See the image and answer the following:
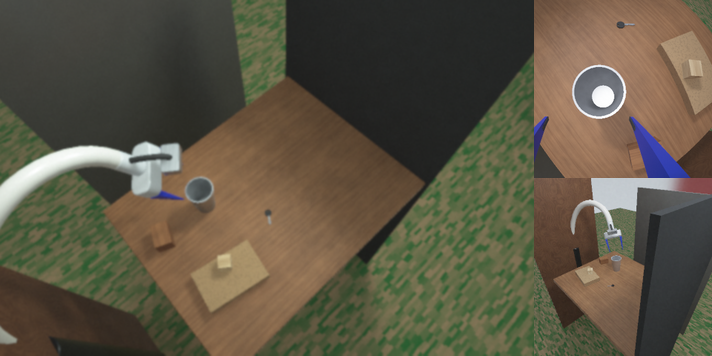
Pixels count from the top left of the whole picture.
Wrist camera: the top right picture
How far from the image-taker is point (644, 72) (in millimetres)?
299

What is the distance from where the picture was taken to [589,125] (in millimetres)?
273

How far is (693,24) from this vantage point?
1.100 ft

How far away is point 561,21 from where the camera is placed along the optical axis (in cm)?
30.1

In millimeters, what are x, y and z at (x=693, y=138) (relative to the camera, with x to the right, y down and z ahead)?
(187, 116, 291)

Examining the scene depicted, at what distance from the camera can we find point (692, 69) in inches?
9.58

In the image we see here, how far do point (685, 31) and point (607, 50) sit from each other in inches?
9.16

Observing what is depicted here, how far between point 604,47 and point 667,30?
176 mm

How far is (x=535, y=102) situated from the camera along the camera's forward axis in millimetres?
267

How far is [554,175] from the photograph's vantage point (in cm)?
56.7

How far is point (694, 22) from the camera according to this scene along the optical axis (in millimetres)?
337

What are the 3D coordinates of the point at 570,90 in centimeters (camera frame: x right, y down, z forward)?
(-11.7, 0.3, 27.9)

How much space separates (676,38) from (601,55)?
0.607 ft
